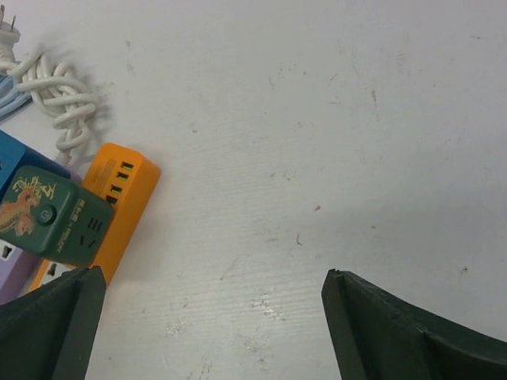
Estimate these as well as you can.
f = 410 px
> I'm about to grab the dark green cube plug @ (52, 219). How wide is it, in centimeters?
Just about 7.5 centimeters.
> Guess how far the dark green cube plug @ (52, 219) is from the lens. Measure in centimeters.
I'd say 27.6 centimeters.
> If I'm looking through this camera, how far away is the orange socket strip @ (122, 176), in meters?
I'd say 0.339 meters.
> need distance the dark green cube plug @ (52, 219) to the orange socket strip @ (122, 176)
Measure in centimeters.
I get 7.9 centimeters.
